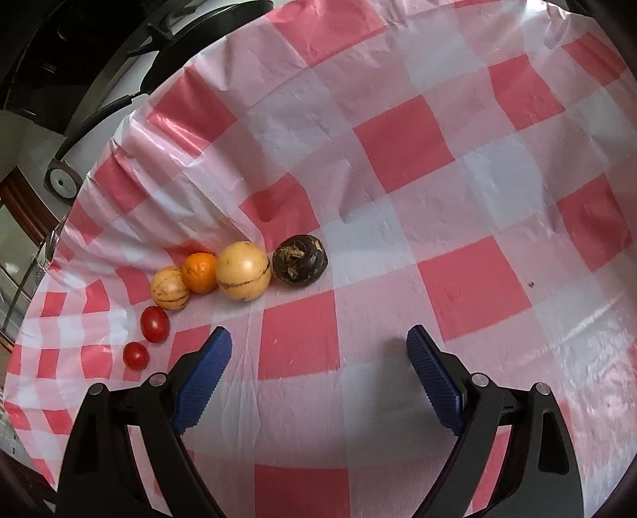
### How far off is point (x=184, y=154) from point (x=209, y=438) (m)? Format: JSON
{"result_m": 0.204}

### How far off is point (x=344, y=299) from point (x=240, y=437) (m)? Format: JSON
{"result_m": 0.113}

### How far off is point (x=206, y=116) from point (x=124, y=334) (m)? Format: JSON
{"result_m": 0.314}

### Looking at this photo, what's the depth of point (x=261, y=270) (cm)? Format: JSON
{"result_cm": 17.3}

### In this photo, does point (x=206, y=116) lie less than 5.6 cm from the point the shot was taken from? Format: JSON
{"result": false}

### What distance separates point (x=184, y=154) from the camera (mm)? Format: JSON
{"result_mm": 148}

